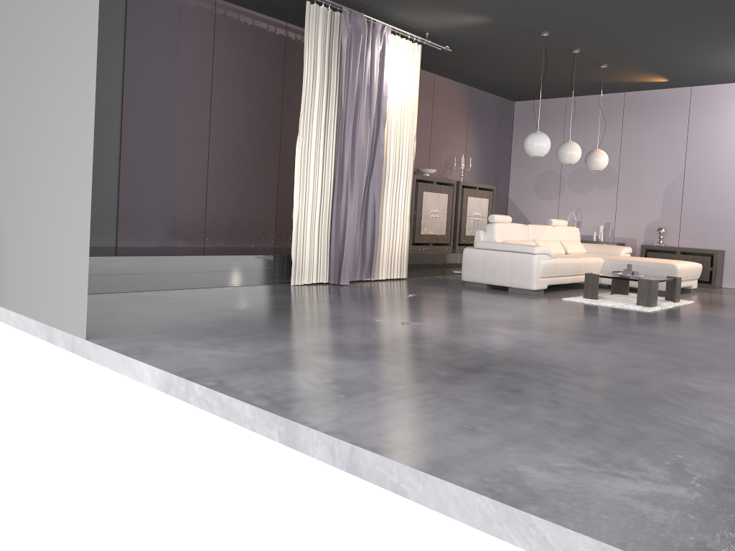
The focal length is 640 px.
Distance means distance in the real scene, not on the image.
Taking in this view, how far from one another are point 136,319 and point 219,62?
150 inches

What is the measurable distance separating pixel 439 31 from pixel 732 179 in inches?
199

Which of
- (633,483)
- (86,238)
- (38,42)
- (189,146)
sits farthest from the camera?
(189,146)

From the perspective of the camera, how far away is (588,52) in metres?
8.14

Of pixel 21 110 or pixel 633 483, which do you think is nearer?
pixel 633 483

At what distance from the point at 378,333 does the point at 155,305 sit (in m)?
1.73

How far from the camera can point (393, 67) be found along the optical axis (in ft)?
24.1

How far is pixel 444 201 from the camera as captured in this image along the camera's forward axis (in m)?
9.56

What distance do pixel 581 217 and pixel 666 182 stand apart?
145 centimetres

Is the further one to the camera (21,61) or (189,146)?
(189,146)

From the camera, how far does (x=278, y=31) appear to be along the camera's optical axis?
7530mm

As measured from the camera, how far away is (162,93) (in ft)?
21.3

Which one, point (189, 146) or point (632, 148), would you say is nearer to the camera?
point (189, 146)

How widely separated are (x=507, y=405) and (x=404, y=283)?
4.65 m

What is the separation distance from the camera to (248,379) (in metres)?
2.81

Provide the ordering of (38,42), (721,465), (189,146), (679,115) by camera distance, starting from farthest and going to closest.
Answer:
(679,115), (189,146), (38,42), (721,465)

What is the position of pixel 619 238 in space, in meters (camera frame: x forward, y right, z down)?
(10.39, 4.11, -0.09)

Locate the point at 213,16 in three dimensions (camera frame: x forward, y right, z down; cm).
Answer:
(685, -166, -246)

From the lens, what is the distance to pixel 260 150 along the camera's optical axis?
746cm

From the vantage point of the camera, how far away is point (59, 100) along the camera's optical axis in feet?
11.9

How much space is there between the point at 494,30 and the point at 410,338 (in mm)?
4799

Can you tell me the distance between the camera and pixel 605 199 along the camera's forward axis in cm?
1054

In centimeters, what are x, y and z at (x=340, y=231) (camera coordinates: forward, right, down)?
(670, -28, -13)
